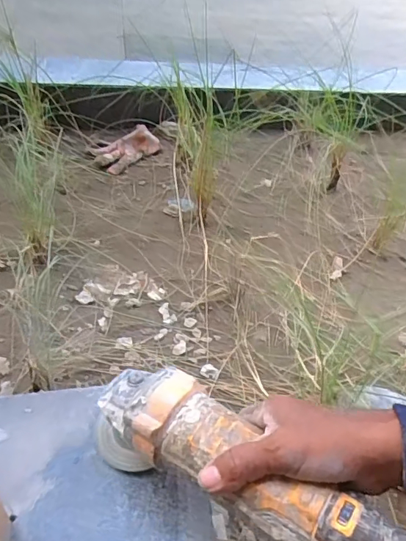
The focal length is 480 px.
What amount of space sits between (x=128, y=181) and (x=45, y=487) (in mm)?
671

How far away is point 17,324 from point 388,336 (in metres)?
0.561

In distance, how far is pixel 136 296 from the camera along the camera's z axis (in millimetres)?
757

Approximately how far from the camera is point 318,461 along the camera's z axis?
0.320 metres

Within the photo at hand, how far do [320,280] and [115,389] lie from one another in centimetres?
46.8

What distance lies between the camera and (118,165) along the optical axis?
1.016 m

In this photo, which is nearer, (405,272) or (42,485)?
(42,485)

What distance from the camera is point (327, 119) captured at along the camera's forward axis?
1076mm

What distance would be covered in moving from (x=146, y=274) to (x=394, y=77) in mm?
876

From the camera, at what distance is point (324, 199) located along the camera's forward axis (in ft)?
3.282

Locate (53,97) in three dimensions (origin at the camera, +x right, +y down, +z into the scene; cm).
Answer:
(-31.4, -36.2, 98.3)

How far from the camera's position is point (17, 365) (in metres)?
0.645

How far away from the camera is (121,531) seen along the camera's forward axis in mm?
414

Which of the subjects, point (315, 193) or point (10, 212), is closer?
point (10, 212)

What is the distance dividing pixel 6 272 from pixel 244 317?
39.2cm

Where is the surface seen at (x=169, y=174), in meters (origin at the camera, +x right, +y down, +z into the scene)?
(-0.072, -0.209, 1.024)

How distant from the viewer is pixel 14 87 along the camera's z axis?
965 millimetres

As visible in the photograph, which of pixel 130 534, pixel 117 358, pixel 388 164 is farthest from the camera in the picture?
pixel 388 164

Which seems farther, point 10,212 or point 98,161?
point 98,161

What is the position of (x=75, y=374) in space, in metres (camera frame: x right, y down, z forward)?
(-0.172, 0.139, 0.643)

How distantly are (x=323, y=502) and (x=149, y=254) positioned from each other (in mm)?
565

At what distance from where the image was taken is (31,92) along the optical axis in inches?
38.42

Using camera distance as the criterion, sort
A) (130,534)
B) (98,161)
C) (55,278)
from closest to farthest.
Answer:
(130,534) < (55,278) < (98,161)
